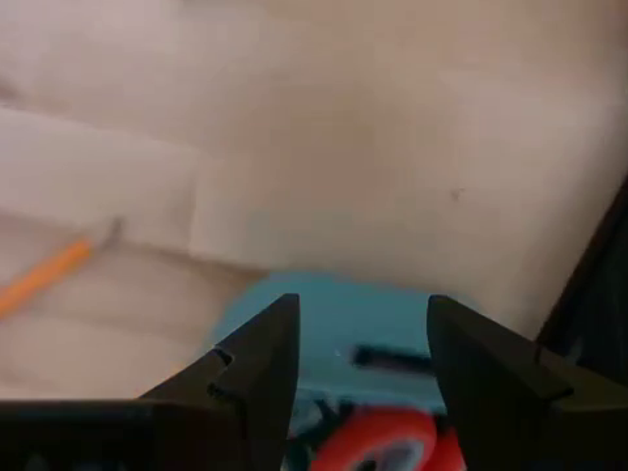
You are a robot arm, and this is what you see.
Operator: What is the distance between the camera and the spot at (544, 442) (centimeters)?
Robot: 5.9 centimeters
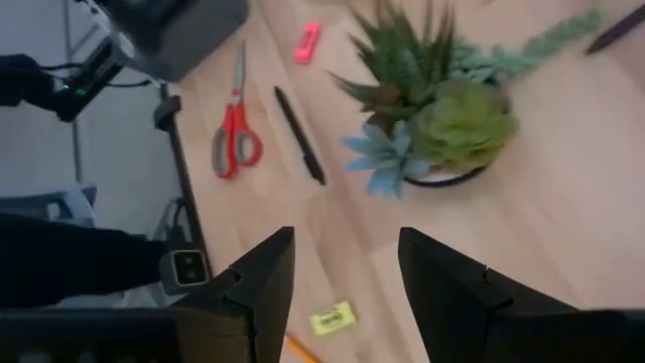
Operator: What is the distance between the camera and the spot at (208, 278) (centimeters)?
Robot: 39.6 centimeters
